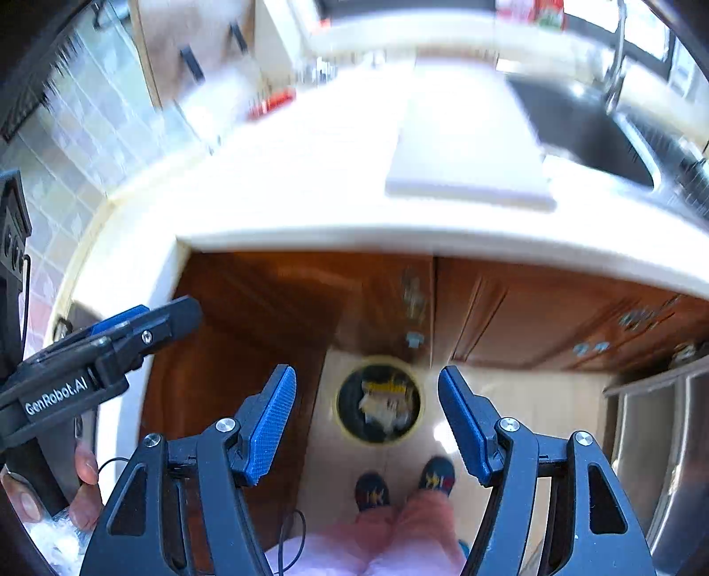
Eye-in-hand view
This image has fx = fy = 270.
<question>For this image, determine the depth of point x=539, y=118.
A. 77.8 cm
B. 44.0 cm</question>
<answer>B.</answer>
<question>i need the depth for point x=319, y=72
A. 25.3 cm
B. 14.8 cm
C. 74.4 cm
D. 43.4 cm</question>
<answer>D.</answer>
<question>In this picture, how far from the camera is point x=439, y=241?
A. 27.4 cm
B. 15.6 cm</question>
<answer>A.</answer>
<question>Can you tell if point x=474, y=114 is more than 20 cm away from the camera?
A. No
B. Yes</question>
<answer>B.</answer>
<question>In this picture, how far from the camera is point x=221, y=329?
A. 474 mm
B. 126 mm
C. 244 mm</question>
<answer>A.</answer>
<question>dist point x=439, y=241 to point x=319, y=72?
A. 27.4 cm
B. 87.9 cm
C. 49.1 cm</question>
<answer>C.</answer>
